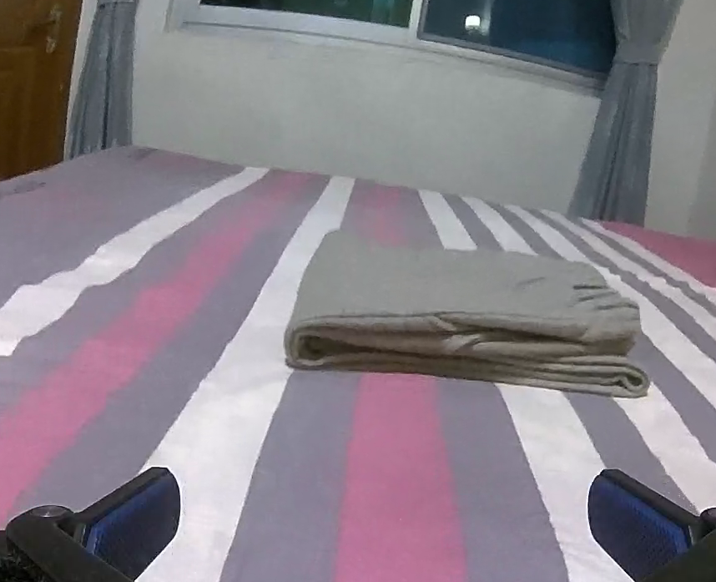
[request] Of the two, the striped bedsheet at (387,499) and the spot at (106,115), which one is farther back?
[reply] The spot at (106,115).
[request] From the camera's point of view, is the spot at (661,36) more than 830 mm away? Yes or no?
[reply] Yes.
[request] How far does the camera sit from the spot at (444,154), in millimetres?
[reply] 2019 mm.
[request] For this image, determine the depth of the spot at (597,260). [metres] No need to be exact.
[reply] 0.93 m.
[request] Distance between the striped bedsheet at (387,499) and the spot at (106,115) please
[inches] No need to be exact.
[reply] 73 in.
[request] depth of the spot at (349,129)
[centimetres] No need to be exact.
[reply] 199 cm.
